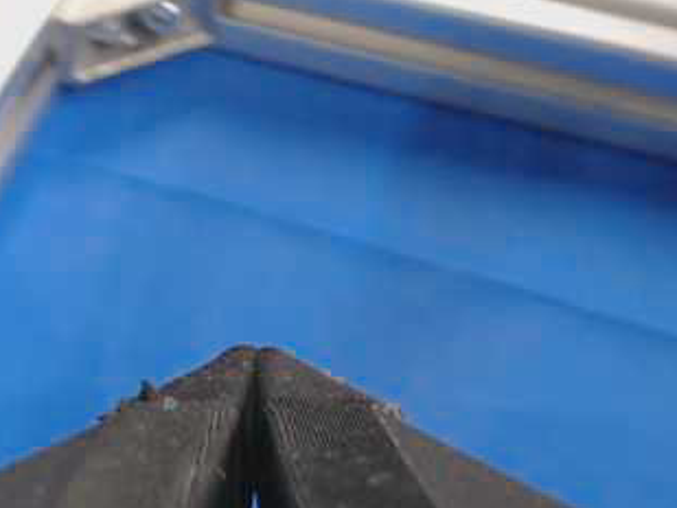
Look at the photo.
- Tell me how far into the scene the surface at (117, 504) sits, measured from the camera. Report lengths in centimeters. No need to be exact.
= 9
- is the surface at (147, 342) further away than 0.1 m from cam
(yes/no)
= Yes
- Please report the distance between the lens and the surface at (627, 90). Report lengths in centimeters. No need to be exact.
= 32
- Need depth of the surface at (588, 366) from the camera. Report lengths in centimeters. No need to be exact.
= 28
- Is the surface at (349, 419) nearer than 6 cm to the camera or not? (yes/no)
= No
